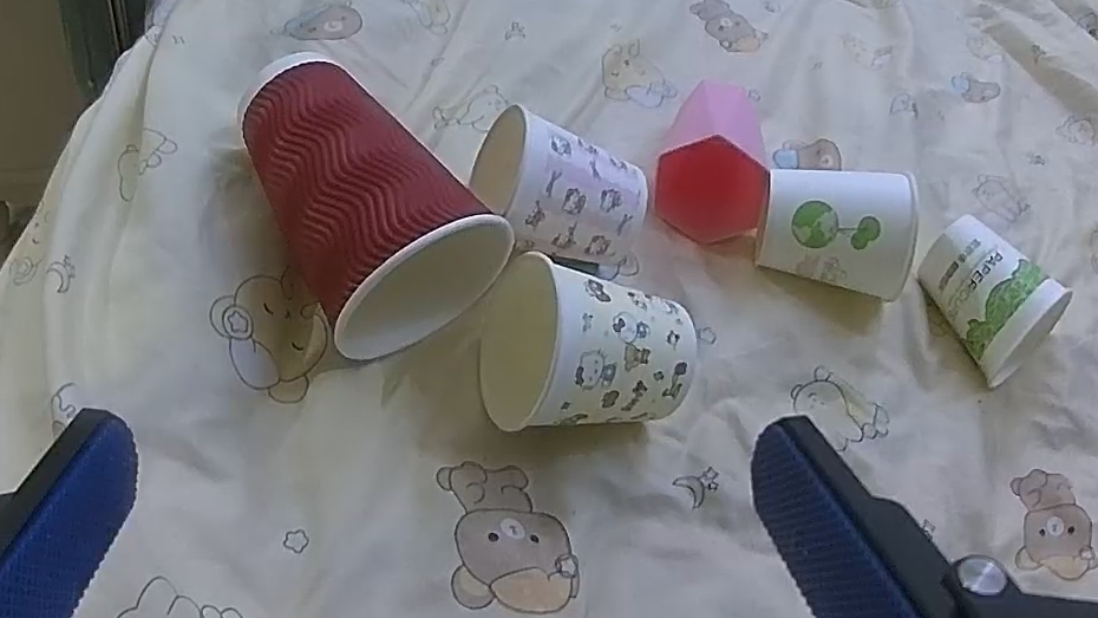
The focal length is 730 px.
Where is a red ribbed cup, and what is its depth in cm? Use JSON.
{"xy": [371, 208], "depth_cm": 28.0}
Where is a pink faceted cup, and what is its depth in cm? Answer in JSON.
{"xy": [713, 162], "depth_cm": 36.6}
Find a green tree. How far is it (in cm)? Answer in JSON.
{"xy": [838, 221], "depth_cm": 32.8}
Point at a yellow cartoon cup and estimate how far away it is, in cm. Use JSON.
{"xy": [592, 347], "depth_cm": 25.8}
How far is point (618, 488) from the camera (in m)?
0.28
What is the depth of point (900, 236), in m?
0.31
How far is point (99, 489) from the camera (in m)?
0.09
